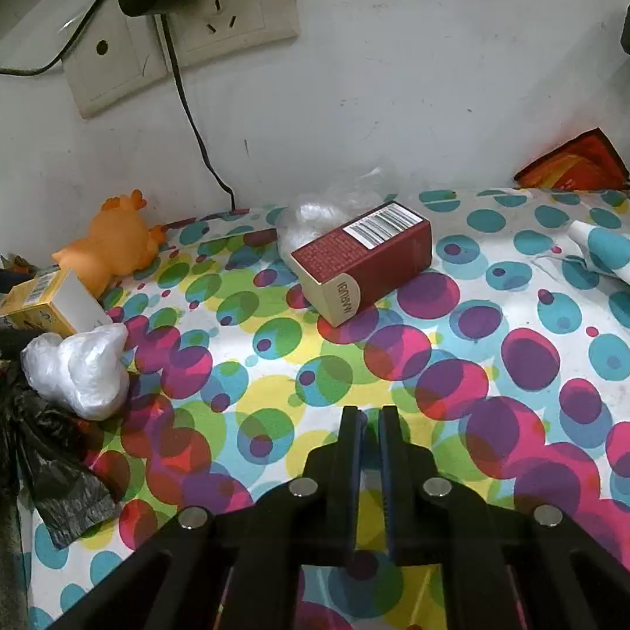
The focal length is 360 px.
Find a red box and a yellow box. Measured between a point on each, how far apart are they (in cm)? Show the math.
Red box: pixel (346, 269), depth ≈ 14.6 cm
Yellow box: pixel (61, 293), depth ≈ 14.5 cm
Offset across the image ≈ 16.1 cm
Depth offset = 14.6 − 14.5 = 0.1 cm
Straight-line distance = √(offset across the image² + depth offset²) = √(16.1² + 0.1²) = 16.1 cm
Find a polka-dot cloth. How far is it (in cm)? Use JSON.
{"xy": [534, 359], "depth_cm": 13.9}
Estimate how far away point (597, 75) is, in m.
0.16
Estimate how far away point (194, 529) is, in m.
0.06
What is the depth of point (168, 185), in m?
0.23
